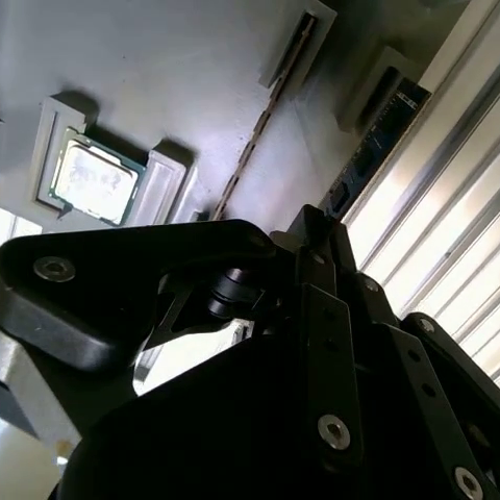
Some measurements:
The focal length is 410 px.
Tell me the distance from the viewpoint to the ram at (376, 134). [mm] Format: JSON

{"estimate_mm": 139}

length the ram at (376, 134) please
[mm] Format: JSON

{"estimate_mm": 53}

